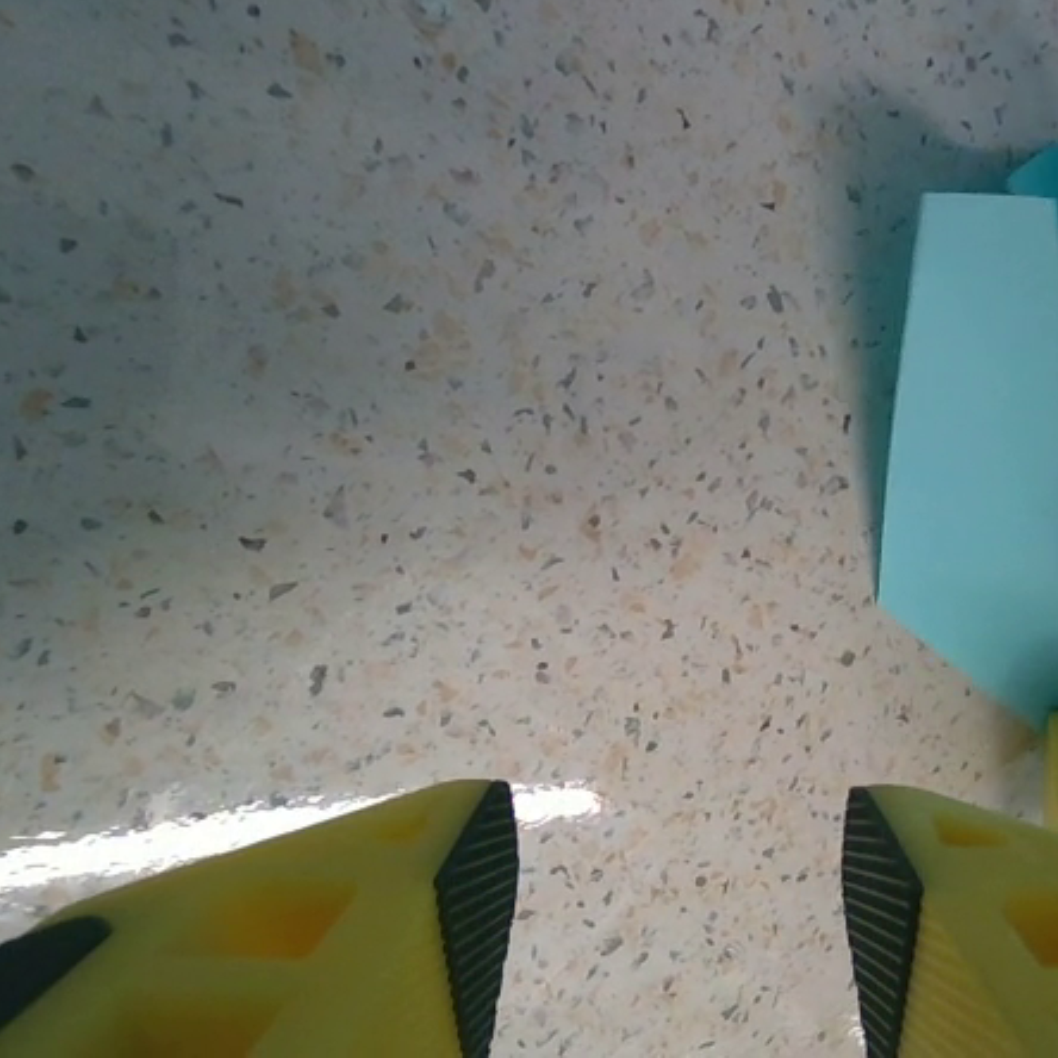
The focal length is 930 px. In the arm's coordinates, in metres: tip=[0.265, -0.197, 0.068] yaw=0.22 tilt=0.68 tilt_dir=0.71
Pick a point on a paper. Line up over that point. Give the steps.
Paper: pixel (987, 420)
Going straight down, the gripper lands at: (454, 653)
Gap right in the image ~ 0.098 m
Gap up in the image ~ 0.031 m
Image right, in the arm's axes = (cos(yaw), sin(yaw)) = (cos(0.22), sin(0.22)) = (0.976, 0.218)
Image up, in the arm's axes = (-sin(yaw), cos(yaw)) = (-0.218, 0.976)
Move = gap right * image right + gap up * image up = 0.098 * (0.976, 0.218) + 0.031 * (-0.218, 0.976) = (0.089, 0.052) m
Goal = tip + move = (0.265, -0.197) + (0.089, 0.052) = (0.354, -0.145) m
Distance to move = sqrt(0.089**2 + 0.052**2) = 0.103 m
Lined up before moving (within 0.02 m)? 0.103 >= 0.02, so no
